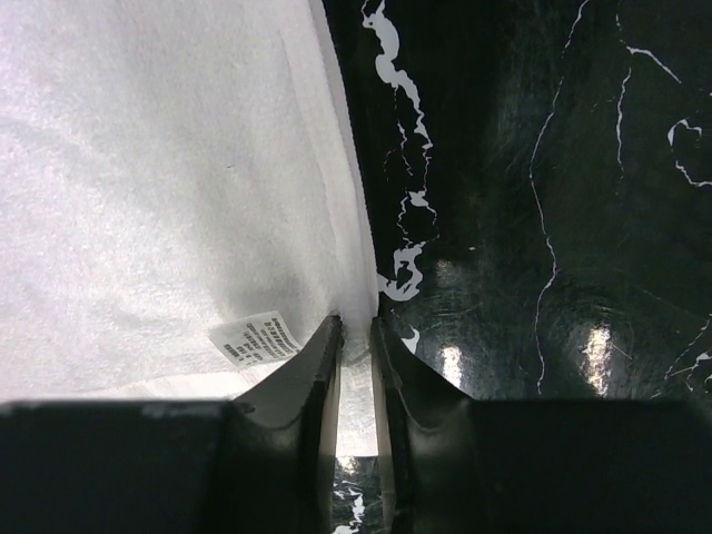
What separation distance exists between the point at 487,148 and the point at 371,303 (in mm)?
62

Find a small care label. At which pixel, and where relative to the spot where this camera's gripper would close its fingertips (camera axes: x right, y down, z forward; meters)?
[254,335], offset (-0.037, 0.004, 0.010)

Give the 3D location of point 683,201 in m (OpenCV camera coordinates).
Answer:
(0.094, -0.020, 0.125)

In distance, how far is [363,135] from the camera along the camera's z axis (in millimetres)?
121

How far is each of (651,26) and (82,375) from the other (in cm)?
22.0

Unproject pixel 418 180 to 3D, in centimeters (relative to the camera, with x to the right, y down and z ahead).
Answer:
(1.7, -2.7, 12.8)

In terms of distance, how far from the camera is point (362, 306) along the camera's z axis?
5.83 inches

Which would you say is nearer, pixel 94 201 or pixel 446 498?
pixel 446 498

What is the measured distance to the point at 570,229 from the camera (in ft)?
0.43

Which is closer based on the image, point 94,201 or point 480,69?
point 480,69

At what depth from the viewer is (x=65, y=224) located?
138mm

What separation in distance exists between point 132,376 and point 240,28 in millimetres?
137

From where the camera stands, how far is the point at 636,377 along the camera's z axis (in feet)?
0.53

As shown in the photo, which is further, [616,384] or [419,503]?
[616,384]

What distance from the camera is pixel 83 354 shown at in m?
0.17

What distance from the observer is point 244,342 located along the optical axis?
16.1 cm

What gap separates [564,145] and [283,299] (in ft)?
0.33

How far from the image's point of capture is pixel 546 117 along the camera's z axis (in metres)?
0.12
